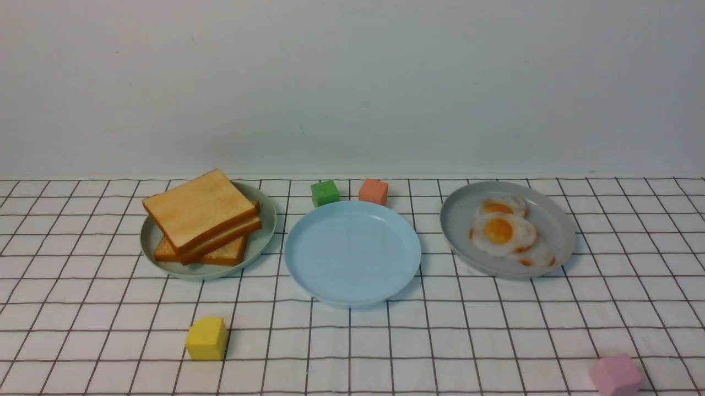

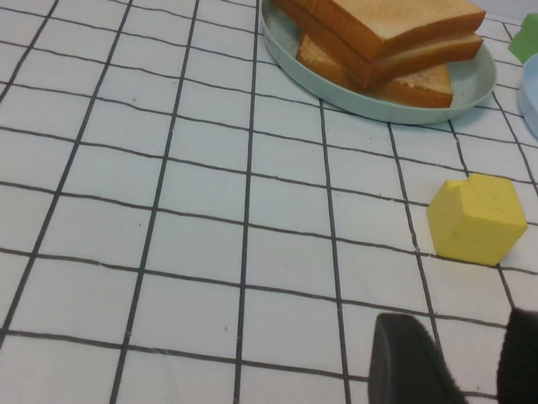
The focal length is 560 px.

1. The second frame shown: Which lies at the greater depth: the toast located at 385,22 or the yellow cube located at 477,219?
Measured from the camera, the farther of the toast located at 385,22 and the yellow cube located at 477,219 is the toast.
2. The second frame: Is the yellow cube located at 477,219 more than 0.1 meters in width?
Nope
